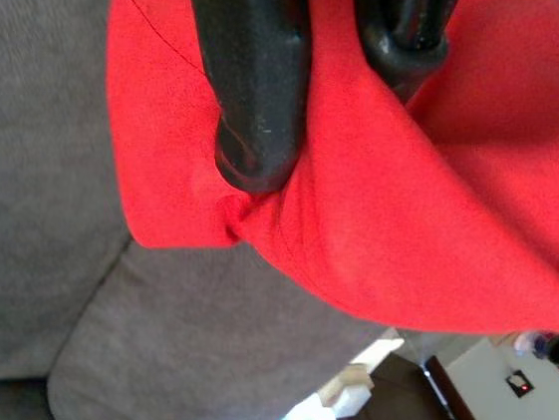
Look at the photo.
> Could you check which is nearer to the camera, the spot at (288, 326) or the spot at (538, 225)?
In the depth comparison of the spot at (288, 326) and the spot at (538, 225), the closer one is the spot at (538, 225).
> How far off is the spot at (174, 124) from whoever took this picture?
The spot at (174, 124) lies at roughly 0.097 meters from the camera.
> Can you measure the spot at (126, 384) to the spot at (241, 147)?
The vector from the spot at (126, 384) to the spot at (241, 147) has a length of 0.439 meters.
> Please identify which of the spot at (178, 208) and the spot at (377, 114) is nearest the camera.
For the spot at (178, 208) versus the spot at (377, 114), closer to the camera is the spot at (377, 114).
